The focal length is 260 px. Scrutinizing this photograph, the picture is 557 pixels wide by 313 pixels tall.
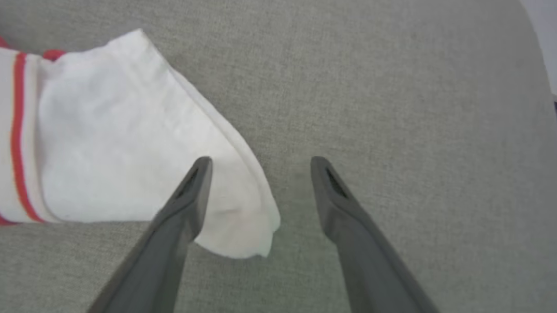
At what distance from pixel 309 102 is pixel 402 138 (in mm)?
65

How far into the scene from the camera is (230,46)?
153mm

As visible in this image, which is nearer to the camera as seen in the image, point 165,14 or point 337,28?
point 165,14

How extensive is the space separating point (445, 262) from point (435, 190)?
4.3 centimetres

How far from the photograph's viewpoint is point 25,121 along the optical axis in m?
0.086

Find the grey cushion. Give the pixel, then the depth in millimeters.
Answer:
(393, 69), 180 millimeters

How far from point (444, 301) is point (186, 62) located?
204 millimetres

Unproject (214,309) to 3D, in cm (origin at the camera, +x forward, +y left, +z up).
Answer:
(12.1, 3.1, -7.5)

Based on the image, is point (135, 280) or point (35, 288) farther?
point (35, 288)

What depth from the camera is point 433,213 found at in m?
0.160

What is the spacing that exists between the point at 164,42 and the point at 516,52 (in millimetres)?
295

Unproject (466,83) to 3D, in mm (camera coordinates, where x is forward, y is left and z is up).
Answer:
(195, -141, 55)

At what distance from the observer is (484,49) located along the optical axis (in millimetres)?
214

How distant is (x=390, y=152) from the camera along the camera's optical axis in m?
0.162

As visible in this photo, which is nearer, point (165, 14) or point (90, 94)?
point (90, 94)

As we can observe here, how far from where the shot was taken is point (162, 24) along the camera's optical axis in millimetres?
146

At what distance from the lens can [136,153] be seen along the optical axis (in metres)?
0.102

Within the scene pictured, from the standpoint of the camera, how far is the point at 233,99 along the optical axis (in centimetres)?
14.4
